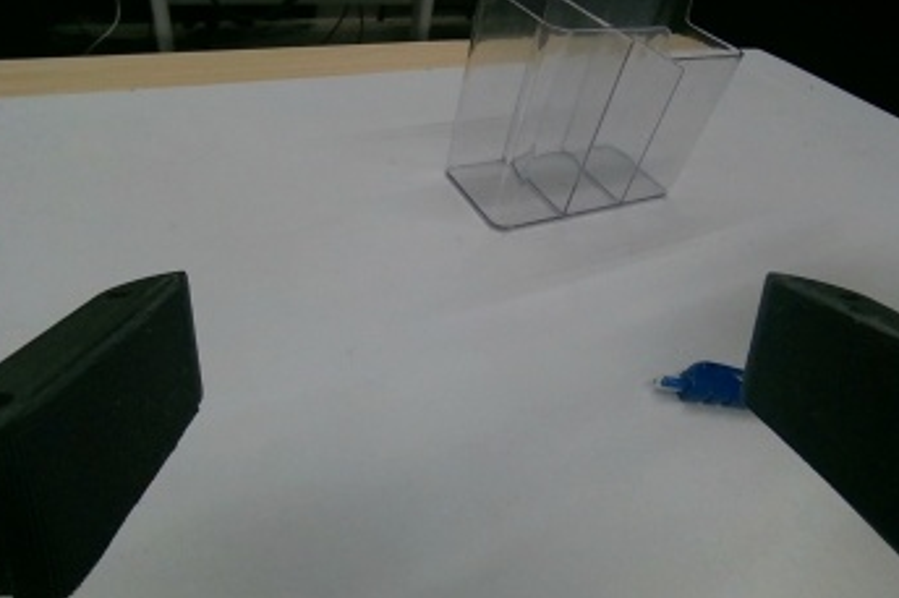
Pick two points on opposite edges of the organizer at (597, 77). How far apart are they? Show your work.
Actual span ≈ 13.2 cm
Edges: (460, 101), (710, 107)
Apparent span = √((710 - 460)² + (107 - 101)²) = 250 px
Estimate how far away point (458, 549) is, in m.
0.17
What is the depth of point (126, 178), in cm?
27.3
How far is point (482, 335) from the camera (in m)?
0.23
